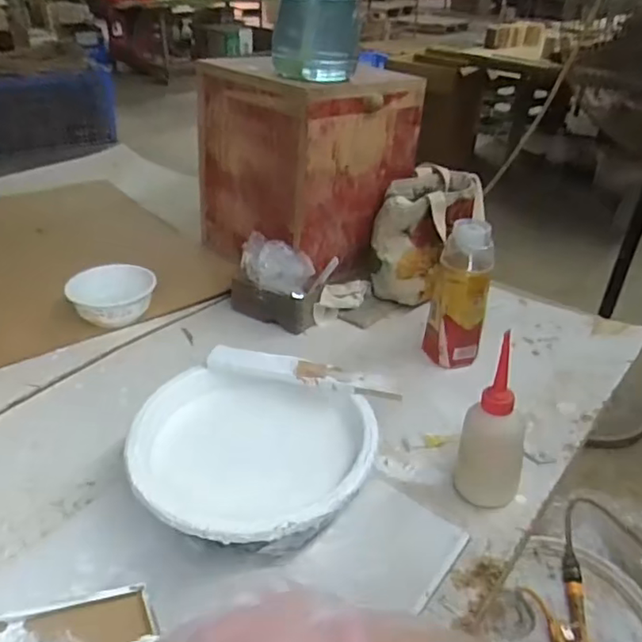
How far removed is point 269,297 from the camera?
0.80 m

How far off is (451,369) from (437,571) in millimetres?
312

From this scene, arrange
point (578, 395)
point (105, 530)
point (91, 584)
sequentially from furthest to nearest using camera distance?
point (578, 395) → point (105, 530) → point (91, 584)

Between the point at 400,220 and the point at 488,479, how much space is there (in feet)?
1.36

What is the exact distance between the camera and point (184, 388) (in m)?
0.59

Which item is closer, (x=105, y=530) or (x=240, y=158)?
(x=105, y=530)

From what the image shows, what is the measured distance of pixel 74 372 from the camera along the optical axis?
2.354ft

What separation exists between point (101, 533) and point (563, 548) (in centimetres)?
76.7

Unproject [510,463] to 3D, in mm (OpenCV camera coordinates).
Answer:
(179, 134, 557)

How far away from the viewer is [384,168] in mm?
914

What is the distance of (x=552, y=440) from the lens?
2.143ft

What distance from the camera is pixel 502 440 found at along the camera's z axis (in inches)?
21.73

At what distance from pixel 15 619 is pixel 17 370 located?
18.32 inches

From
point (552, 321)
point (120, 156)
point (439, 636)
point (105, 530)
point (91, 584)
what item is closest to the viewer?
point (439, 636)

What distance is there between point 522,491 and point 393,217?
415 millimetres

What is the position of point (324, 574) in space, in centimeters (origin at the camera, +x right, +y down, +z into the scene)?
(0.3, 21.7, 50.5)

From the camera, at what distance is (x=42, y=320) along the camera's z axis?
0.81 m

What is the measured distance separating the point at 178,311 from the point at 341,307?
23.8 centimetres

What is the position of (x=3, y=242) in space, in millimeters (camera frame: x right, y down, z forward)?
(-543, -134, 1011)

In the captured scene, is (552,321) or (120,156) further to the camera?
(120,156)

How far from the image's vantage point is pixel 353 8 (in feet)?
2.51

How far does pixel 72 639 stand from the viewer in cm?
32.0

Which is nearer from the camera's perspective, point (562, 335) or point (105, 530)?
point (105, 530)
